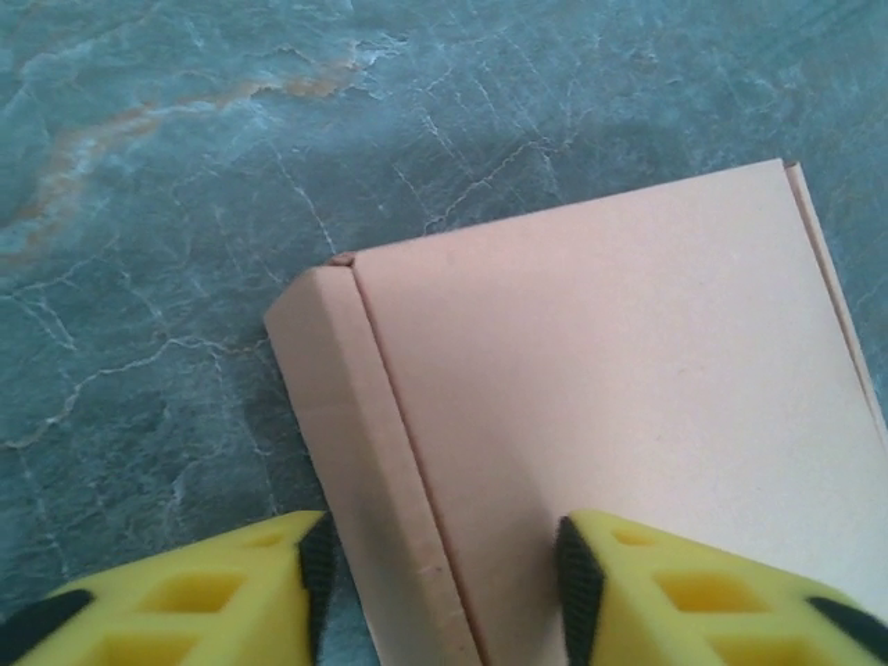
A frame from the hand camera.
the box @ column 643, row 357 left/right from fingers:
4.2 cm right
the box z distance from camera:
11.7 cm
